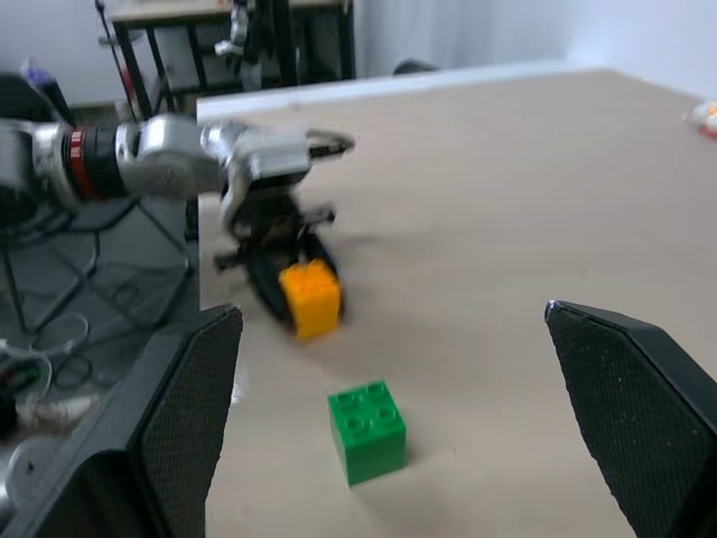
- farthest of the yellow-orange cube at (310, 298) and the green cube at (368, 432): The yellow-orange cube
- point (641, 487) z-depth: 2.7in
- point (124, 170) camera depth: 13.2in
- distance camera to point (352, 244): 15.4in
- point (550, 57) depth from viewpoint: 35.9in
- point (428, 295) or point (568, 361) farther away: Point (428, 295)
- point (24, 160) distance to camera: 12.8in
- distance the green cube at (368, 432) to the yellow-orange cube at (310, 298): 4.1in
